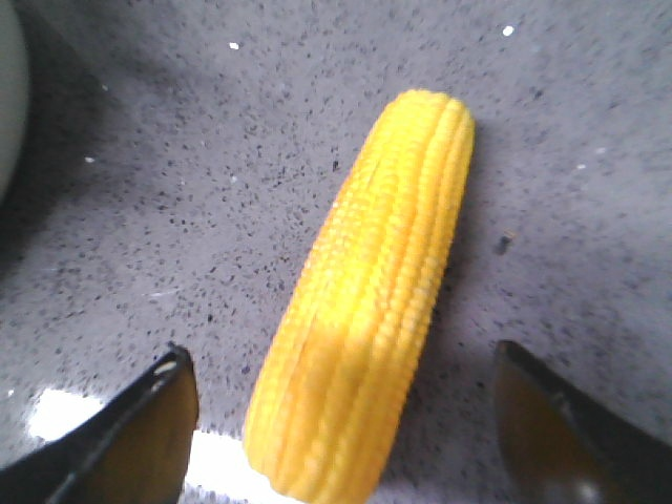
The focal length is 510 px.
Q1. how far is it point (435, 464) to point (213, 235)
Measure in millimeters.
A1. About 133 mm apart.

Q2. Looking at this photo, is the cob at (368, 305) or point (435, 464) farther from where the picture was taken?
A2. Point (435, 464) is deeper.

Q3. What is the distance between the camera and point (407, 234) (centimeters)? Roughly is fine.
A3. Close to 18 cm.

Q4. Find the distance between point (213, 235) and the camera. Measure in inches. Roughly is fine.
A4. Depth: 9 in.

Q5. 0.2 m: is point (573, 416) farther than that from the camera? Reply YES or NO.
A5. NO.

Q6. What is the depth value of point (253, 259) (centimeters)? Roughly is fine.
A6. I'd say 23 cm.

